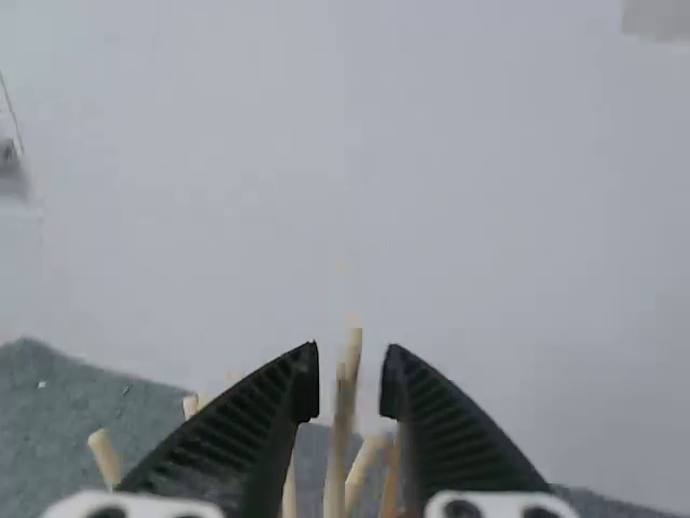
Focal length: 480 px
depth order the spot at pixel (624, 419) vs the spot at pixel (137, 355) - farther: spot at pixel (137, 355)
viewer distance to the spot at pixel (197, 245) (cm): 44
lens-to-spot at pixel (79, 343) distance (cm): 57
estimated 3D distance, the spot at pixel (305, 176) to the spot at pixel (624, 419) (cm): 30
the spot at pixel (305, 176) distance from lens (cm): 37
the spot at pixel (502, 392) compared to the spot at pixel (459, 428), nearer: spot at pixel (459, 428)
